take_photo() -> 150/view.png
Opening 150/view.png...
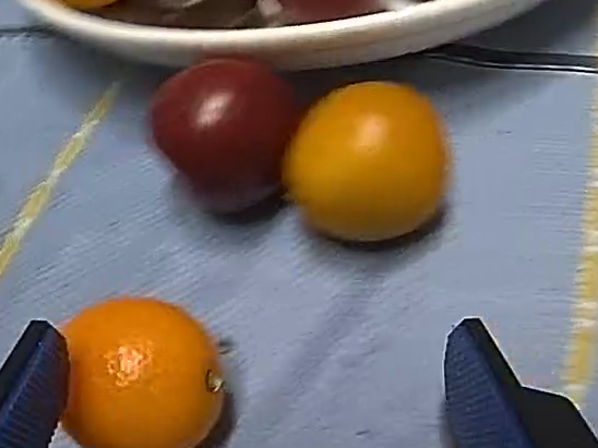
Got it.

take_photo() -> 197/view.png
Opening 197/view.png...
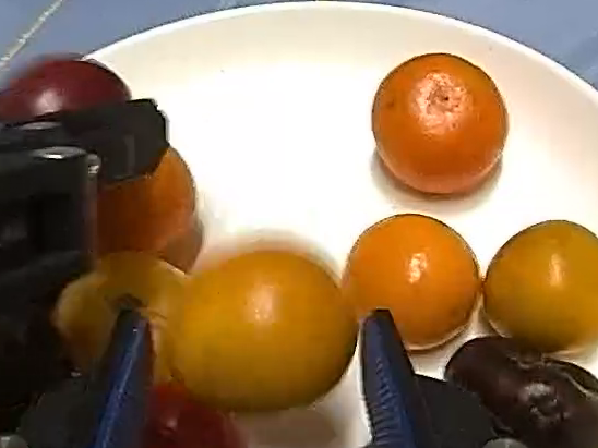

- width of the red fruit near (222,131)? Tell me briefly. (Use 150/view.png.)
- roughly 3.5 cm
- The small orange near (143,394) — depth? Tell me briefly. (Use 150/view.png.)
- I'd say 12.2 cm.
